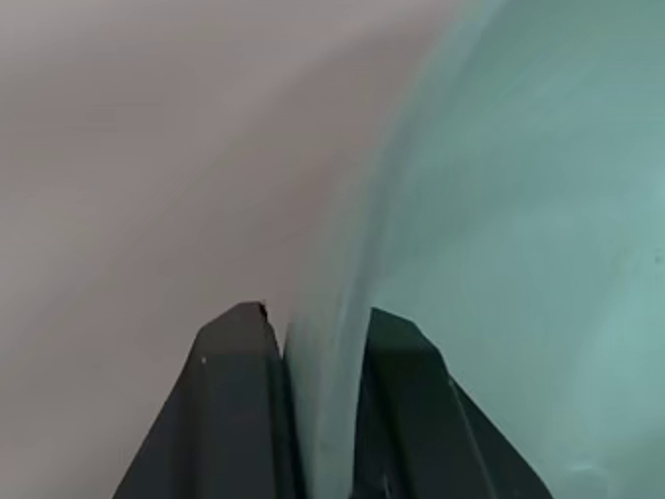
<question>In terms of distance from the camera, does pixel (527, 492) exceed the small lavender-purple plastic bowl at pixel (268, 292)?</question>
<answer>No small lavender-purple plastic bowl visible</answer>
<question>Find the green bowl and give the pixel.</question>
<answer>(626, 266)</answer>
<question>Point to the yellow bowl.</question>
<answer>Not in frame</answer>
